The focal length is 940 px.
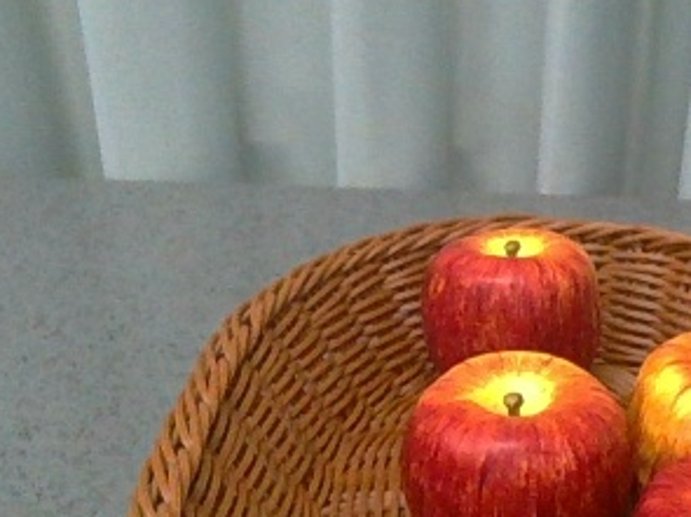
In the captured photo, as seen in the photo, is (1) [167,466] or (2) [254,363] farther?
(2) [254,363]

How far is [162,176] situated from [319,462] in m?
0.400

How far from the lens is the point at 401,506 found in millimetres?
326

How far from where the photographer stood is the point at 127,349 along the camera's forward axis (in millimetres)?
467

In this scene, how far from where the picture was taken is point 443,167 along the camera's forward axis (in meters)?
0.676

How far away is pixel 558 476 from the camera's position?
25.0 centimetres

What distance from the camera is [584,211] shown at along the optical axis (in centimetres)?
62.5

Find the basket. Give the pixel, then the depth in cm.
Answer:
(289, 396), 34.6 cm

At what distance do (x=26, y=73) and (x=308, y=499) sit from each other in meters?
0.498

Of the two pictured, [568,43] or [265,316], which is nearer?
[265,316]

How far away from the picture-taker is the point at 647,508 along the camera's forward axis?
22.8 cm

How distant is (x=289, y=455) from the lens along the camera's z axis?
1.076 ft

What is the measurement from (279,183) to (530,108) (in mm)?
193

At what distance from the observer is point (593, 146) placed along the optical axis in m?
0.644

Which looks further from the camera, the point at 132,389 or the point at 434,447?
the point at 132,389

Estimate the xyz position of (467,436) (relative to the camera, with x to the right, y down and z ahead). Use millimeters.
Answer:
(35, 51, 261)

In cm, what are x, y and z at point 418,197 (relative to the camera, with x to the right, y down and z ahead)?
(5.2, -4.2, 66.0)

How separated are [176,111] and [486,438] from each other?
0.475m
